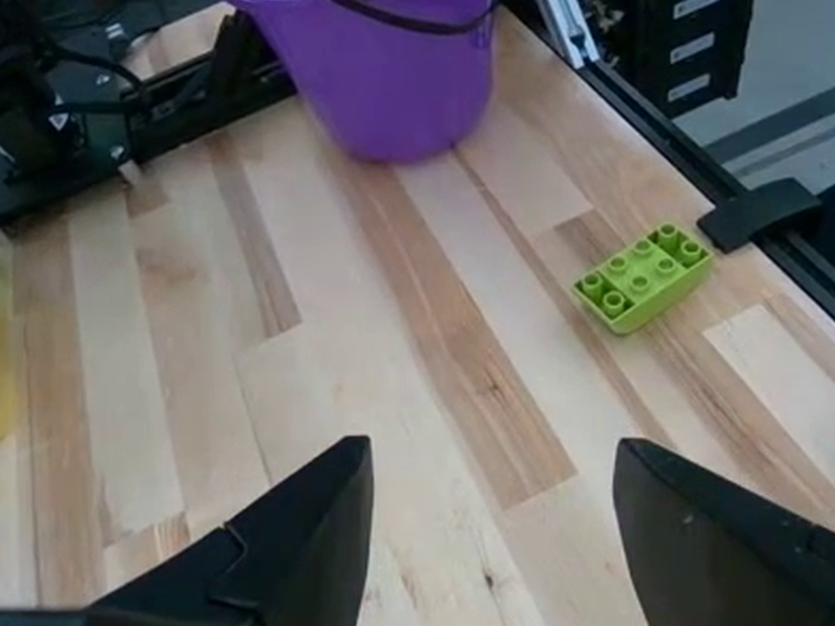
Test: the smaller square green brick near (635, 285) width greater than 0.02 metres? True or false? True
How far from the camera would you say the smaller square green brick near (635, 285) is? 0.336 metres from the camera.
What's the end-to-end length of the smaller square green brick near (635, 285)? It's 0.063 metres long.
